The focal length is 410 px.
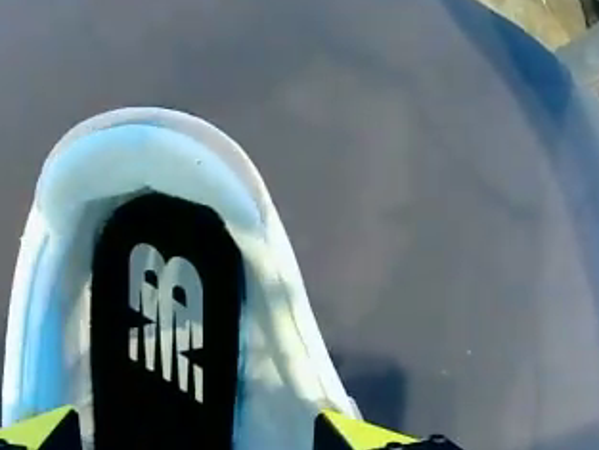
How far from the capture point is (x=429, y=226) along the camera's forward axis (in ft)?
0.755

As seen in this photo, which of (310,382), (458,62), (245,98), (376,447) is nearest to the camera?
(376,447)

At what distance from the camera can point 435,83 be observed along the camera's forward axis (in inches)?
9.93

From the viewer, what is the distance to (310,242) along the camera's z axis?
20.7cm

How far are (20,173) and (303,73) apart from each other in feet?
0.544

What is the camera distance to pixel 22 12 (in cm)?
18.4

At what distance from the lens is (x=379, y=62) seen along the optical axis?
0.242 m

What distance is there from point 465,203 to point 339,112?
97mm

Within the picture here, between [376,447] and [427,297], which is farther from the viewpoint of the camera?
[427,297]

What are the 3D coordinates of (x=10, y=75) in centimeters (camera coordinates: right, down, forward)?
(-15.7, -9.2, 17.6)

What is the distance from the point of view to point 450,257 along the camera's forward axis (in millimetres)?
231

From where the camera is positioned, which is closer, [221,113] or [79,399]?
[79,399]

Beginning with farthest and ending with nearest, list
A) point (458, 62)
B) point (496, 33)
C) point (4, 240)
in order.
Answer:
point (496, 33)
point (458, 62)
point (4, 240)

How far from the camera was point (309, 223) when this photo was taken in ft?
0.685

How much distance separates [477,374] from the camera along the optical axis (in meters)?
0.226

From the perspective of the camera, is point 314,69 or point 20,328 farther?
point 314,69

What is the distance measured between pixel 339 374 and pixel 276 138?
0.417 feet

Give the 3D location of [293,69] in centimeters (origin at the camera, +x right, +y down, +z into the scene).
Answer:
(0.0, -8.9, 22.3)

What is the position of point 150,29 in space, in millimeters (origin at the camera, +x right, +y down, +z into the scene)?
(-79, -116, 204)

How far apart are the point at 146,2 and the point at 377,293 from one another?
0.215m

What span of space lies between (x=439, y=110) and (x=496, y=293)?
0.121m

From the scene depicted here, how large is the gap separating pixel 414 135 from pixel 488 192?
6.5 cm

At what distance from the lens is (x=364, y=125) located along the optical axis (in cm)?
22.9
